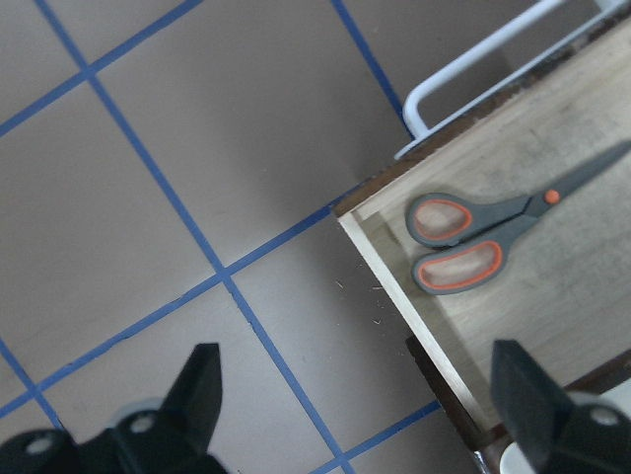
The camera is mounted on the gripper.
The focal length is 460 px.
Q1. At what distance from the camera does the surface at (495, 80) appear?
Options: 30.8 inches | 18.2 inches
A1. 18.2 inches

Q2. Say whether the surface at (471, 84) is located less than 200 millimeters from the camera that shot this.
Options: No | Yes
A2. No

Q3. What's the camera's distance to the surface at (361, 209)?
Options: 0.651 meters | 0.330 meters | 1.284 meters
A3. 0.330 meters

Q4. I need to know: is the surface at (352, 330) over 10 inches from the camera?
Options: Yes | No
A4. Yes

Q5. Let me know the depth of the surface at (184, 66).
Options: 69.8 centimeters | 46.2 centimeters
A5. 46.2 centimeters

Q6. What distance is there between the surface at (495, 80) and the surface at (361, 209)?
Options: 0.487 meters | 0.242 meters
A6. 0.242 meters

